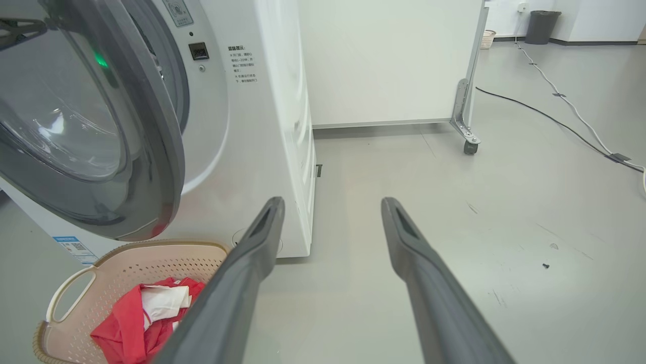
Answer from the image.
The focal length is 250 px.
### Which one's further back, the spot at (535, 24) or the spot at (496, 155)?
spot at (535, 24)

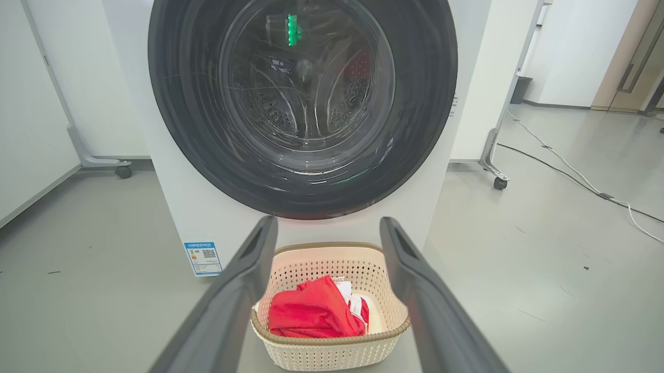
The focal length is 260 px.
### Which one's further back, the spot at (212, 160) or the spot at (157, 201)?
spot at (157, 201)

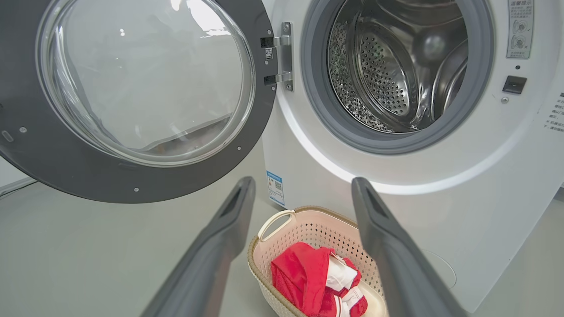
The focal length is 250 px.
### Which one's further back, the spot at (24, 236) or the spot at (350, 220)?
spot at (24, 236)

